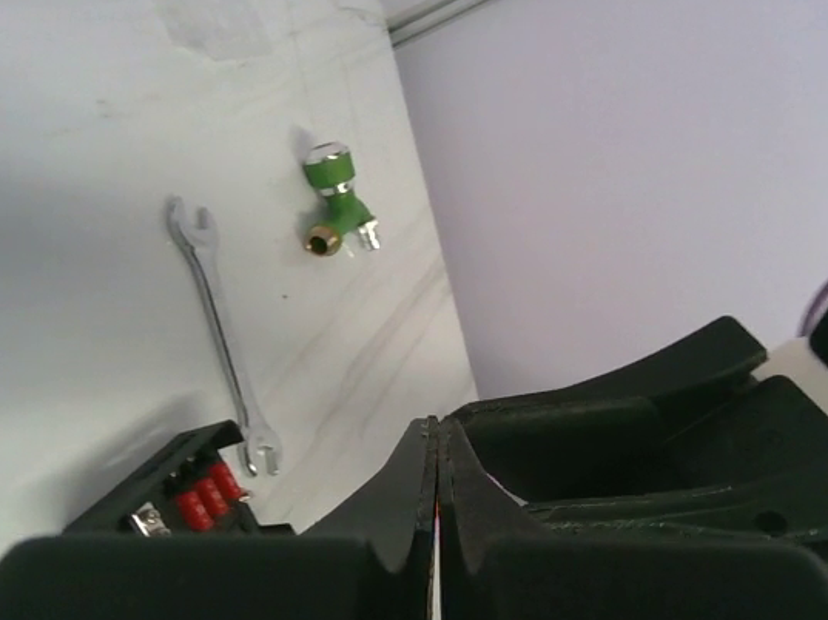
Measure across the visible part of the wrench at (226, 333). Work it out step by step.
Physical size: about 15.9 cm
Edges: (190, 221), (271, 474)
Size in pixels = sqrt((271 - 190)^2 + (474 - 221)^2) = 266 px
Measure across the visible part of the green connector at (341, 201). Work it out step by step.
Physical size: about 8.3 cm
Edges: (340, 143), (342, 244)
Size in pixels = sqrt((342 - 340)^2 + (244 - 143)^2) = 101 px
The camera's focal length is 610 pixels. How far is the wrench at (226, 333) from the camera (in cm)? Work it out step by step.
Depth = focal length * physical size / size in pixels = 610 * 15.9 / 266 = 36.5 cm
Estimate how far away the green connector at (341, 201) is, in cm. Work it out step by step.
Depth = focal length * physical size / size in pixels = 610 * 8.3 / 101 = 50.1 cm
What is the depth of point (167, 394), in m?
0.315
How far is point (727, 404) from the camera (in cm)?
21.7
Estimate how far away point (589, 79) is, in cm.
75.1
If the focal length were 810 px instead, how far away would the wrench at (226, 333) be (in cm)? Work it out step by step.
Depth = focal length * physical size / size in pixels = 810 * 15.9 / 266 = 48.4 cm
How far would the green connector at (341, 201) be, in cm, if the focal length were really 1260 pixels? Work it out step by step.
Depth = focal length * physical size / size in pixels = 1260 * 8.3 / 101 = 103.5 cm
